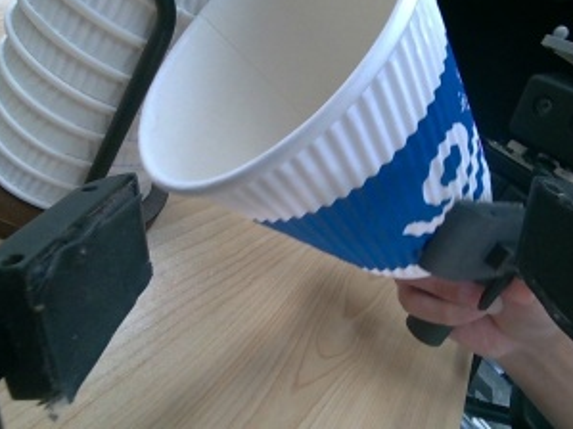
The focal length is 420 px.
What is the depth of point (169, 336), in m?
0.185
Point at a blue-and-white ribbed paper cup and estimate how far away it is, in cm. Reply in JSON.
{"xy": [343, 117], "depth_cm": 7.2}
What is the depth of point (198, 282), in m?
0.216
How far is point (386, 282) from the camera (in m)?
0.329
